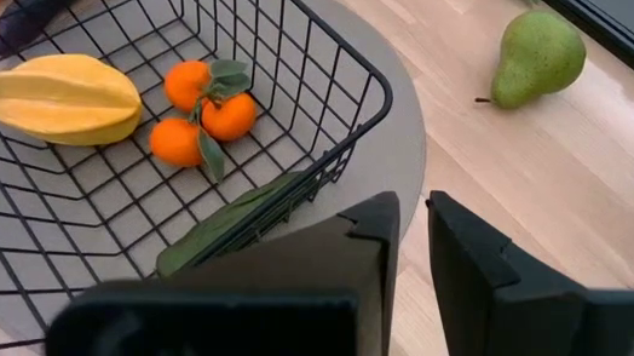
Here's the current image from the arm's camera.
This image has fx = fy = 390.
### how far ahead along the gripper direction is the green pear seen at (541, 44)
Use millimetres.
About 278 millimetres

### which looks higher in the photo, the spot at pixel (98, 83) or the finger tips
The spot at pixel (98, 83)

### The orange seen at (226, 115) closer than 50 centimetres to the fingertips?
Yes

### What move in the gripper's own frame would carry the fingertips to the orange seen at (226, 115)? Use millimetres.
Left: 134 millimetres, down: 38 millimetres and forward: 213 millimetres

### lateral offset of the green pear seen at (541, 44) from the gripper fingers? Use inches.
Right: 5.7 inches

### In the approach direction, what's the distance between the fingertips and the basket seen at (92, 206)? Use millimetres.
About 173 millimetres

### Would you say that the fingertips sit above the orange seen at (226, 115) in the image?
No

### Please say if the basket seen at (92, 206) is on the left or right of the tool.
Left

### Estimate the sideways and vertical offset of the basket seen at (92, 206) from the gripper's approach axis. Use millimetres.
Left: 236 millimetres and down: 101 millimetres

